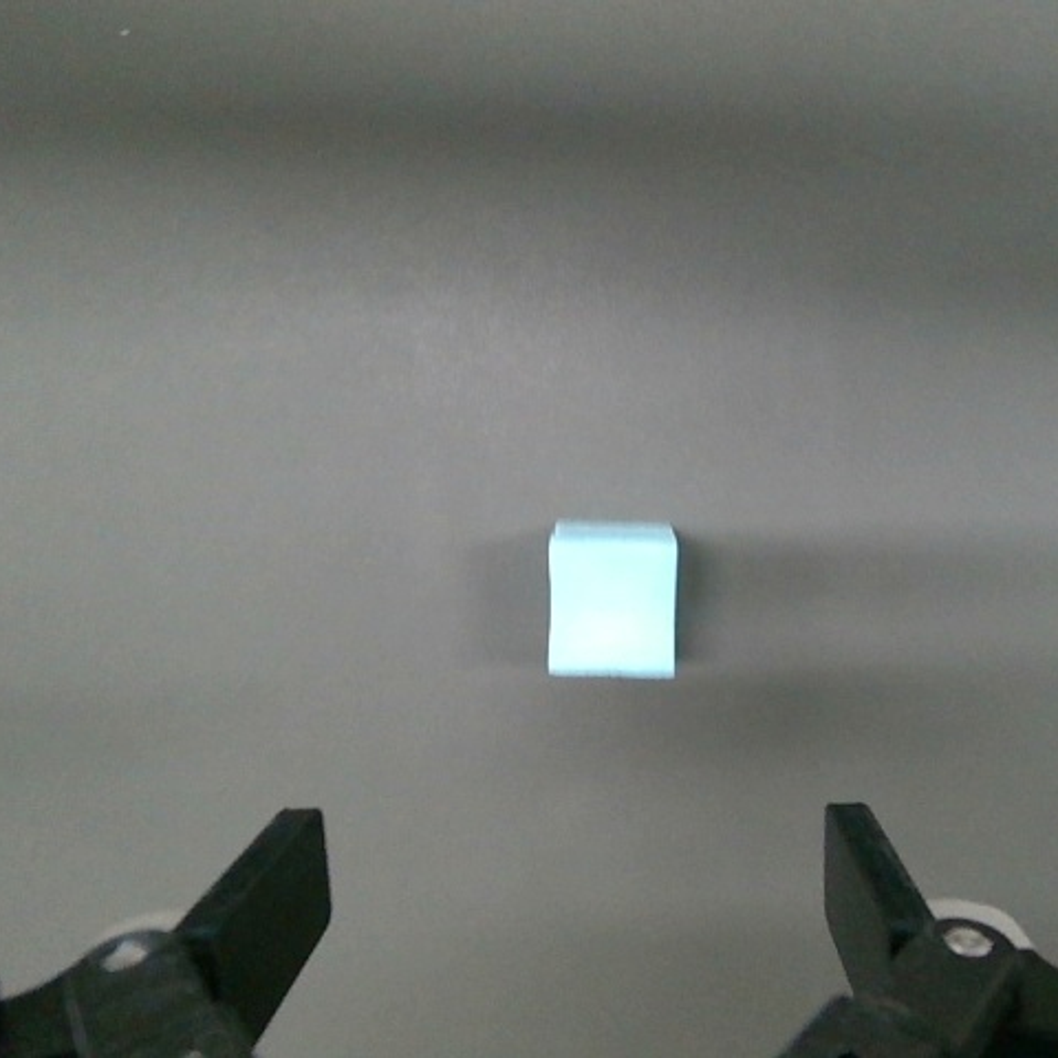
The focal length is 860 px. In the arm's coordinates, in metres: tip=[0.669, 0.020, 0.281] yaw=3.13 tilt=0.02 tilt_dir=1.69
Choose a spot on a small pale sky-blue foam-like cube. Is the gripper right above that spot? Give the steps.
Small pale sky-blue foam-like cube: pixel (609, 567)
Going straight down, the gripper lands at: (609, 622)
Gap right in the image ≈ 0.001 m
Gap up in the image ≈ 0.025 m
Image right, in the arm's axes = (cos(yaw), sin(yaw)) = (cos(3.13), sin(3.13)) = (-1.000, 0.012)
Image up, in the arm's axes = (-sin(yaw), cos(yaw)) = (-0.012, -1.000)
Move = gap right × image right + gap up × image up = 0.001 × (-1.000, 0.012) + 0.025 × (-0.012, -1.000) = (-0.001, -0.025) m
Target = tip + move = (0.669, 0.020) + (-0.001, -0.025) = (0.668, -0.005) m
Length of the move = √((-0.001)² + (-0.025)²) = 0.025 m
Lined up (within 0.02 m)? 0.025 ≥ 0.02, so no
